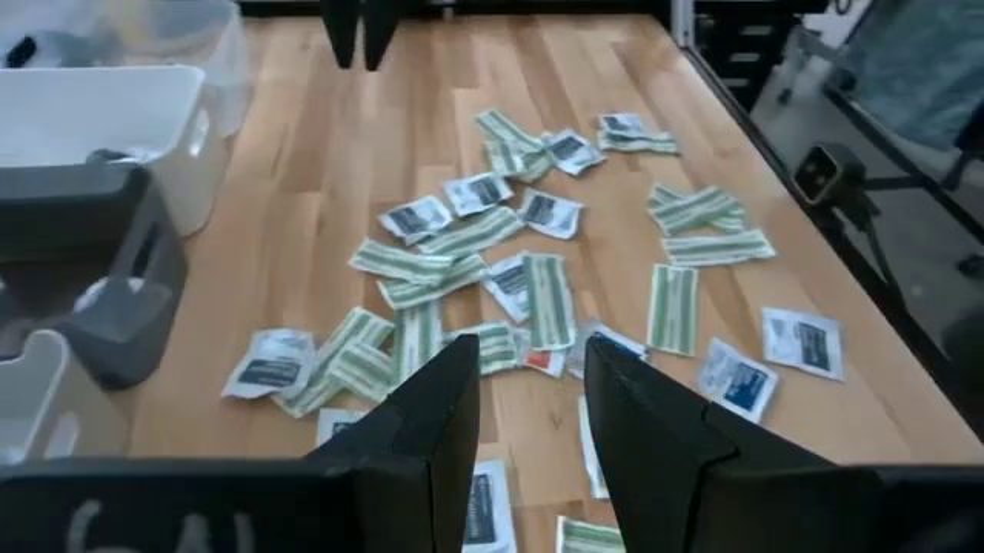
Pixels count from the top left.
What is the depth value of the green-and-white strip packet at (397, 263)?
Looks like 39.5 centimeters.
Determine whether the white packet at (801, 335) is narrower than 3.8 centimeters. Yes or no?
No.
